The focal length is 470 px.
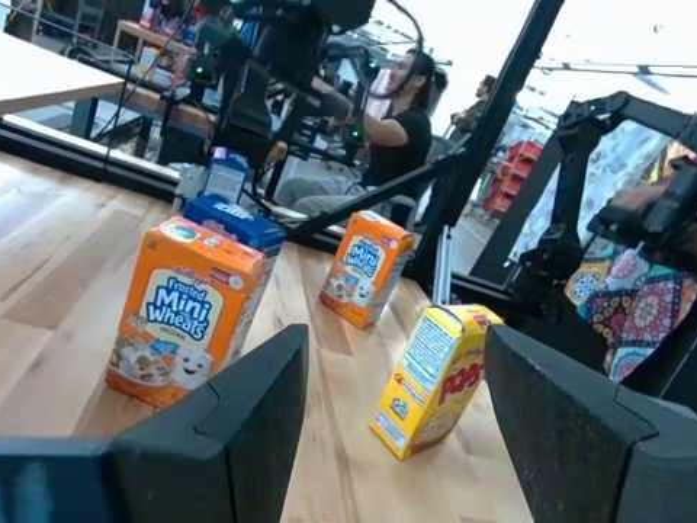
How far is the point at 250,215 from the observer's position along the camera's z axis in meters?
0.382

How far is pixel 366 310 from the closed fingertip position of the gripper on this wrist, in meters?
0.460

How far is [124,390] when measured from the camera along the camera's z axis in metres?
0.332

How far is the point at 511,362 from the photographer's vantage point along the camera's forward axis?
9.0 centimetres

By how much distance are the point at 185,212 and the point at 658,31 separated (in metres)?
3.905

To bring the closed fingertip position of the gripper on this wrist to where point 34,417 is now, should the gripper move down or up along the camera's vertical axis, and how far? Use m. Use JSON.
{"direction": "down", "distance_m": 0.075}

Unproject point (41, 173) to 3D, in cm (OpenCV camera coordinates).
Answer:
(-40.7, -11.6, 63.0)

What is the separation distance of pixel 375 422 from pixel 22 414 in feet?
0.833

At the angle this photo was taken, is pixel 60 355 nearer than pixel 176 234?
No

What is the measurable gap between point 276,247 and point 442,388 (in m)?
0.174

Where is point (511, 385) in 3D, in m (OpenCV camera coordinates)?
(0.032, 0.024, 0.090)

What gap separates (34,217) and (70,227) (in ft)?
0.121

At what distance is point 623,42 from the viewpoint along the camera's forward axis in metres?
3.390

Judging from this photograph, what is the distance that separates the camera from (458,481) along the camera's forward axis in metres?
0.384

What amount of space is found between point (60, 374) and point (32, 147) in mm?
471

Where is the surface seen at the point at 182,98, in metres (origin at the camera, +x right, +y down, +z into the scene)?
(-0.588, -0.578, 1.678)

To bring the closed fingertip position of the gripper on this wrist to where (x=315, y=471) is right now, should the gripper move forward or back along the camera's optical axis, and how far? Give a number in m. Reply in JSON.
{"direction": "forward", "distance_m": 0.226}

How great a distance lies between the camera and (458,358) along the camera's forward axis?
353 mm

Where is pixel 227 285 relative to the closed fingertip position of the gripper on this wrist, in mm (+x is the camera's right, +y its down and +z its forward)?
(-90, -5, 193)

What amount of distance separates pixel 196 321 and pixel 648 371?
2.391 metres

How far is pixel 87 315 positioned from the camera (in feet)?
1.302

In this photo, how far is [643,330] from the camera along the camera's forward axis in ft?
7.213

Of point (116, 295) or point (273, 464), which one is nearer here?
point (273, 464)

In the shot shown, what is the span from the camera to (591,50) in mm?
3618

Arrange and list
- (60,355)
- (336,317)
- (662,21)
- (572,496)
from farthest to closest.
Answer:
(662,21)
(336,317)
(60,355)
(572,496)

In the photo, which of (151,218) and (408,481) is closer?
(408,481)

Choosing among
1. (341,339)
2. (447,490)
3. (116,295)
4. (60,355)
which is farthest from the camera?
(341,339)
